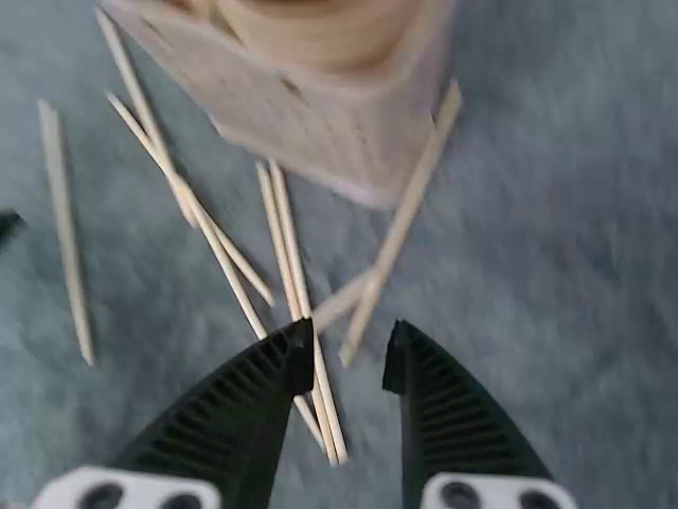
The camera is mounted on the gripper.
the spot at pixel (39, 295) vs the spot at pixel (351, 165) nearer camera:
The spot at pixel (351, 165)
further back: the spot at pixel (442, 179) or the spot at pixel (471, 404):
The spot at pixel (442, 179)
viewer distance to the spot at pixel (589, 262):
281 mm
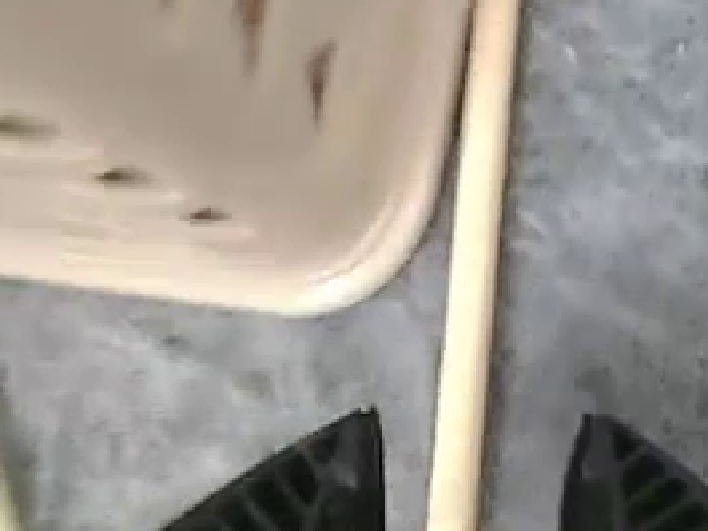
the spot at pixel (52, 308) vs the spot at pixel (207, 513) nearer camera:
The spot at pixel (207, 513)
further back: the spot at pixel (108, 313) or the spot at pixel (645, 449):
The spot at pixel (108, 313)
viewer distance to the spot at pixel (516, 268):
153 mm
